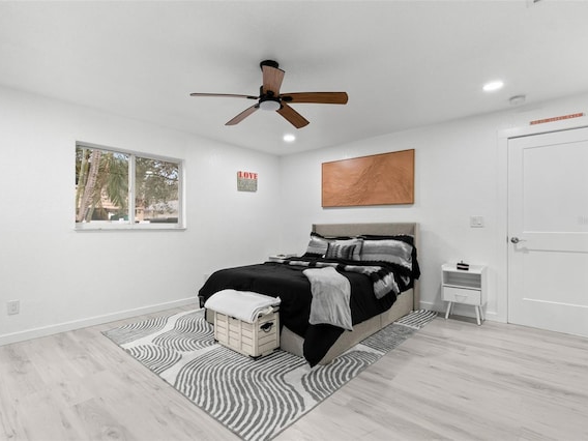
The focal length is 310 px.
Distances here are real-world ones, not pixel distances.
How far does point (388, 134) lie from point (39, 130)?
421 centimetres

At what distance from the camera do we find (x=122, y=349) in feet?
8.85

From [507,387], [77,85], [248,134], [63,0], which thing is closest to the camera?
[63,0]

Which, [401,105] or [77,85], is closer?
[77,85]

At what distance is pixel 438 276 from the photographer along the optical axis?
13.2ft

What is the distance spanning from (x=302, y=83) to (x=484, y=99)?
1.99 m

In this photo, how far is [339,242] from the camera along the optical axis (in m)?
4.22

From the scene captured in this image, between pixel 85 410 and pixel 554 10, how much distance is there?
379cm

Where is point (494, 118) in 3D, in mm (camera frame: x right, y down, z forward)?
(2327, -1188, 3645)

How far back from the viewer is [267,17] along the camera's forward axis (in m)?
1.94

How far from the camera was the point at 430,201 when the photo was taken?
4.13 m

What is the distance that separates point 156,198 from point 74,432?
3001 millimetres

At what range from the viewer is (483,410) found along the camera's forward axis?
190cm

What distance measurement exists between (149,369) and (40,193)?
215 centimetres

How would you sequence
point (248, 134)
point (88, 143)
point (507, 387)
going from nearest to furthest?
point (507, 387)
point (88, 143)
point (248, 134)

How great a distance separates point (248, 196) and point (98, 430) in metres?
3.91

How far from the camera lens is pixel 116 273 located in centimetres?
357

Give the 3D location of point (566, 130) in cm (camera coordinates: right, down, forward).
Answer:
(279, -92, 324)

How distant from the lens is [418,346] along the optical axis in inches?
113

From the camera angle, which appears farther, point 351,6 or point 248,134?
point 248,134

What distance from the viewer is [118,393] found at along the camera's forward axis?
200 cm

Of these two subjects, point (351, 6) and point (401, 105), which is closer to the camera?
point (351, 6)

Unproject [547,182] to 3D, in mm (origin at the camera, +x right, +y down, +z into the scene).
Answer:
(2681, -401, 3341)
